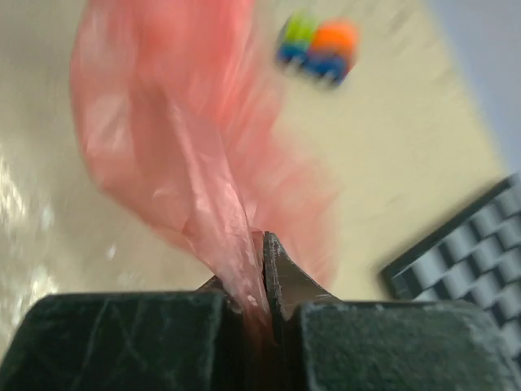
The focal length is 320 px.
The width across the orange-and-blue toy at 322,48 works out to 61 mm.
